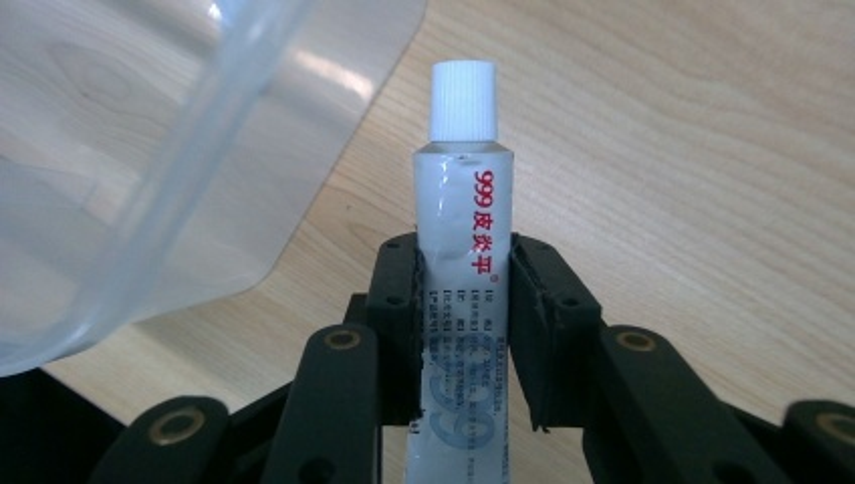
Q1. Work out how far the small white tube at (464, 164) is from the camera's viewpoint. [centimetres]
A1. The depth is 8.9 cm.

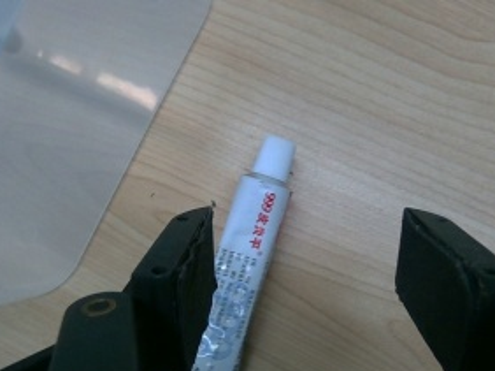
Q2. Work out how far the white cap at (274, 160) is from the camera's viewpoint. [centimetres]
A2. The depth is 16.0 cm.

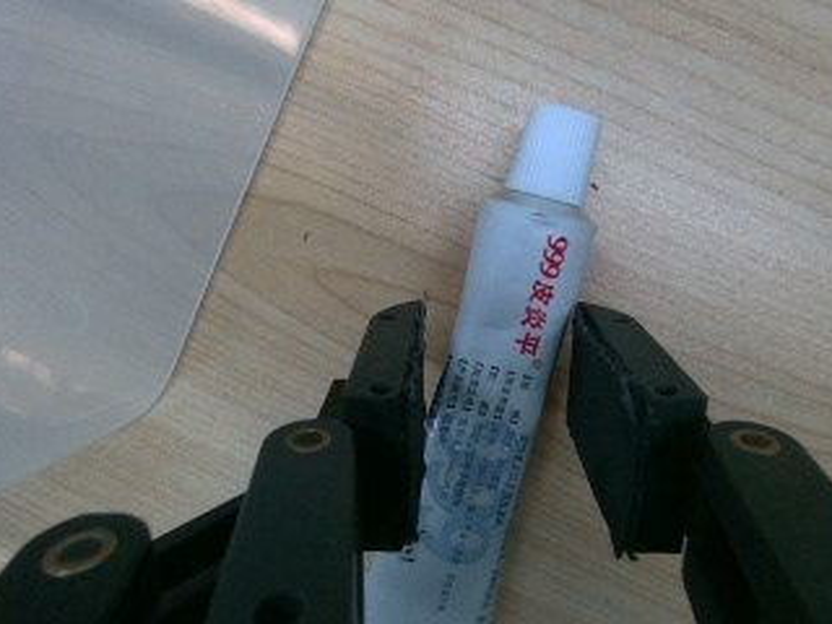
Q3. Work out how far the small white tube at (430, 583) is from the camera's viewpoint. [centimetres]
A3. The depth is 9.4 cm.

